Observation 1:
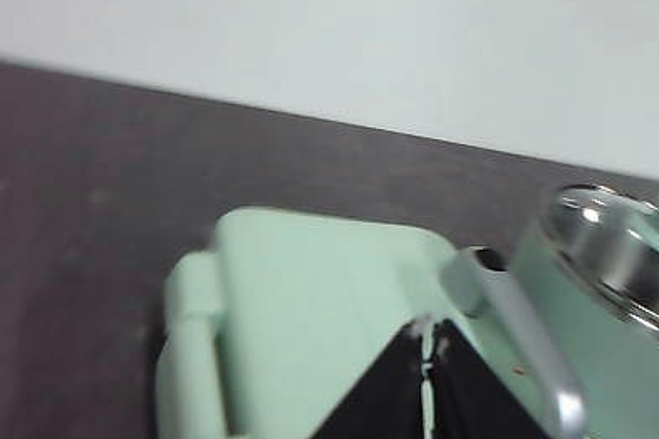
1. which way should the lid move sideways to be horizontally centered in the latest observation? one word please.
left
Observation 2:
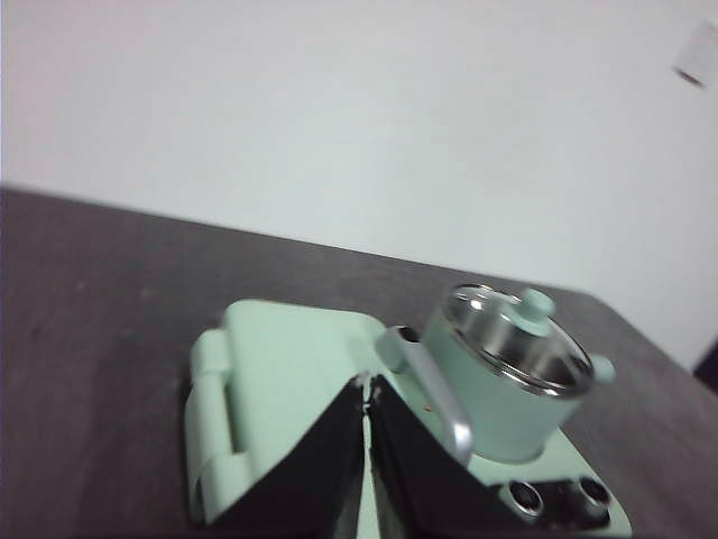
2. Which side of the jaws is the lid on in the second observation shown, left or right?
right
